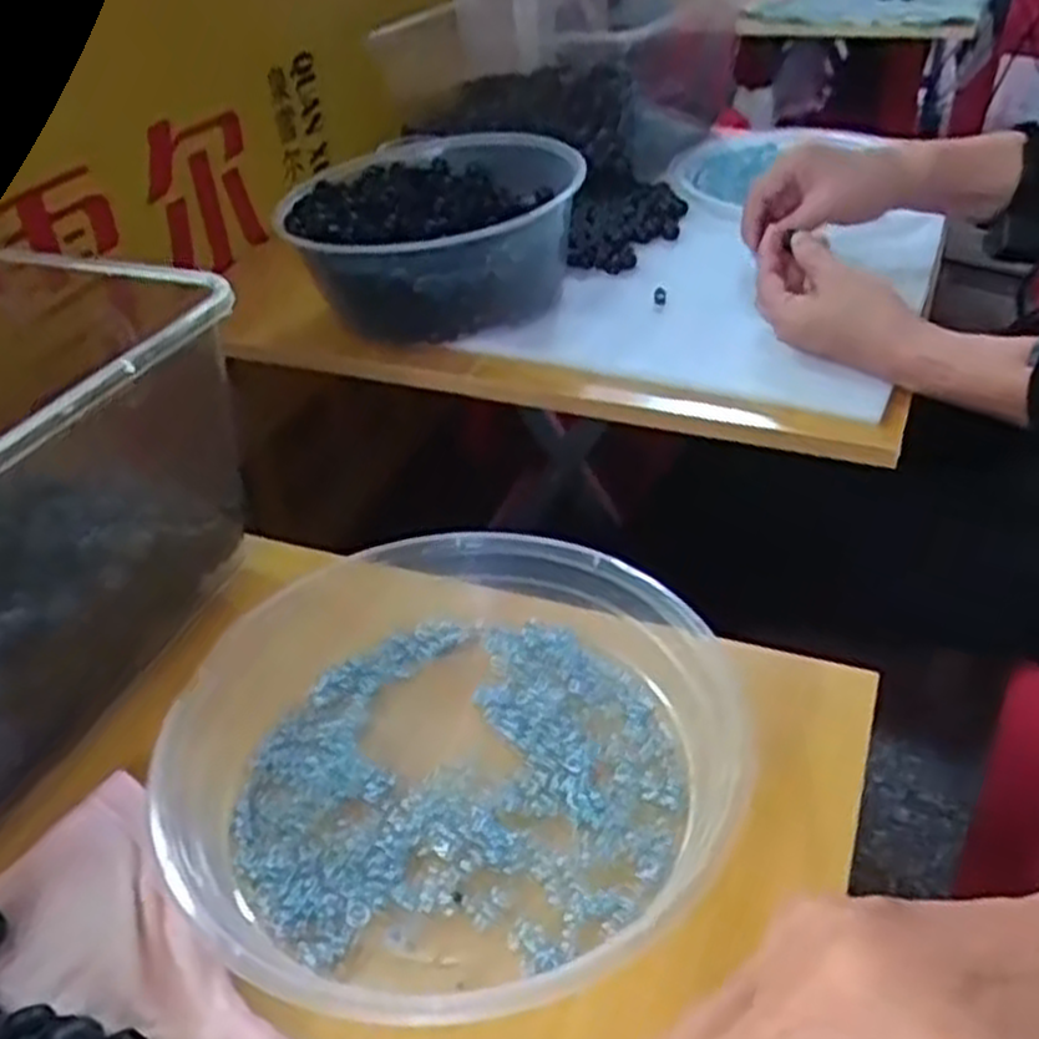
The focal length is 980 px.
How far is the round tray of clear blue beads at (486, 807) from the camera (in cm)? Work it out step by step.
Edges: (147, 777), (752, 777)
True size ≈ 22.7 cm
Size in pixels = 752 - 147 = 605 px
Distance = focal length × true size / size in pixels = 980 × 22.7 / 605 = 36.8 cm
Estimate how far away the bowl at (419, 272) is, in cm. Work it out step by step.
Edges: (274, 217), (584, 181)
True size ≈ 25.1 cm
Size in pixels = √((584 - 274)² + (217 - 181)²) = 312 px
Distance = focal length × true size / size in pixels = 980 × 25.1 / 312 = 78.8 cm
